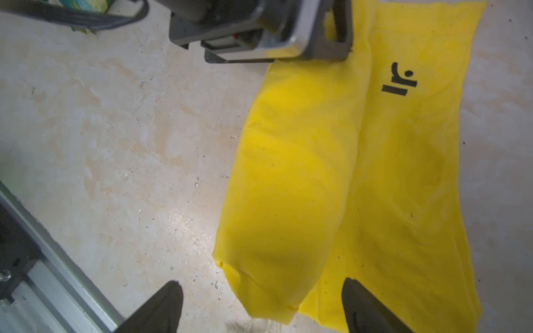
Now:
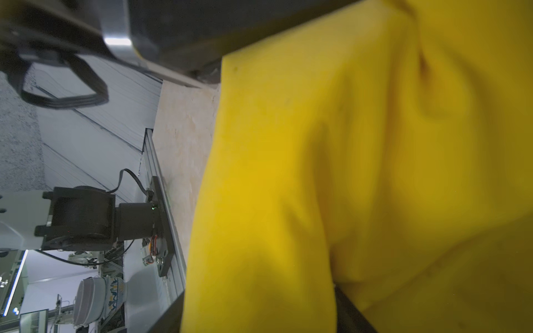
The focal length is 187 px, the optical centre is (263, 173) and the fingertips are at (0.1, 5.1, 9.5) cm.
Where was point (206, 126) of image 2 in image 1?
[127, 108]
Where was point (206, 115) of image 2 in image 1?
[128, 96]
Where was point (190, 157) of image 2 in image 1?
[87, 135]
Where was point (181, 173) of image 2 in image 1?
[58, 152]
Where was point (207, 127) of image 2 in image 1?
[128, 109]
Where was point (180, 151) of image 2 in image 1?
[54, 122]
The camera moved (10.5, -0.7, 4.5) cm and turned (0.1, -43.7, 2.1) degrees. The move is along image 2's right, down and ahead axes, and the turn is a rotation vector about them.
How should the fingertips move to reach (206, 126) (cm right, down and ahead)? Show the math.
Match in image 1: (127, 108)
Lens distortion: small
With the camera's turn undone = (127, 108) rotated by (-0.1, 43.7, -2.1) degrees = (286, 122)
Parallax in x = 286 - 206 = 80 px
Pixels from centre = 286 - 263 = 23 px
Depth = (focal length * move right - pixels from centre * move ahead) / parallax = (187 * 10.5 - 23 * 4.5) / 80 = (1963.5 - 103.5) / 80 = 1860 / 80 = 23.2 cm
Right of the camera ~ -7.0 cm
Down from the camera ~ -5.5 cm
From the fingertips = (right, down, depth) - fingertips = (-7.0, -5.5, 23.2) - (0.1, 5.1, 9.5) = (-7.1, -10.6, 13.7) cm
Between the fingers? no
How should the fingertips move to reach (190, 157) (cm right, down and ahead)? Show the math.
Match in image 1: (87, 135)
Lens distortion: small
With the camera's turn undone = (87, 135) rotated by (-0.1, 43.7, -2.1) degrees = (264, 148)
Parallax in x = 264 - 190 = 74 px
Pixels from centre = 264 - 263 = 1 px
Depth = (focal length * move right - pixels from centre * move ahead) / parallax = (187 * 10.5 - 1 * 4.5) / 74 = (1963.5 - 4.5) / 74 = 1959 / 74 = 26.5 cm
Right of the camera = (x - centre x) * depth / focal length = (190 - 263) * 26.5 / 187 = -10.3 cm
Down from the camera = (y - centre y) * depth / focal length = (157 - 173) * 26.5 / 187 = -2.3 cm
From the fingertips = (right, down, depth) - fingertips = (-10.3, -2.3, 26.5) - (0.1, 5.1, 9.5) = (-10.4, -7.4, 17.0) cm
Between the fingers? no
